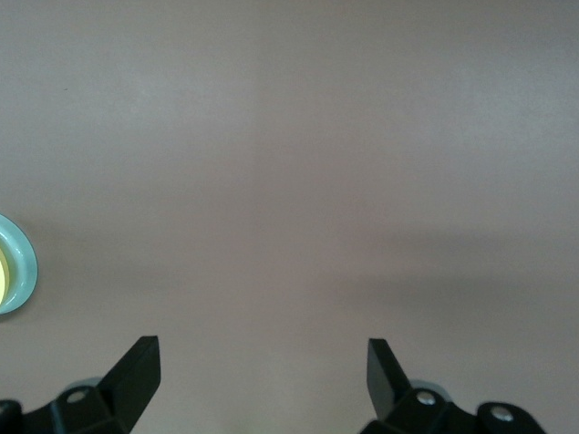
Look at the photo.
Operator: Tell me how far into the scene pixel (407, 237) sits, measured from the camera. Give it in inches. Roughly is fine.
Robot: That's 21 inches.
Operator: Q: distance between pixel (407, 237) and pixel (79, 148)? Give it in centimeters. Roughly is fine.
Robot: I'd say 52 centimeters.
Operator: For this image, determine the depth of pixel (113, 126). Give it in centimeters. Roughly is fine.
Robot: About 53 centimeters from the camera.
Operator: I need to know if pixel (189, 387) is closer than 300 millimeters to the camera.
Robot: no
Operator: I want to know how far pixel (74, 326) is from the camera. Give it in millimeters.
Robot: Looks like 593 millimeters.
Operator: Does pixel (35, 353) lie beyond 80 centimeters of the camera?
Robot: no
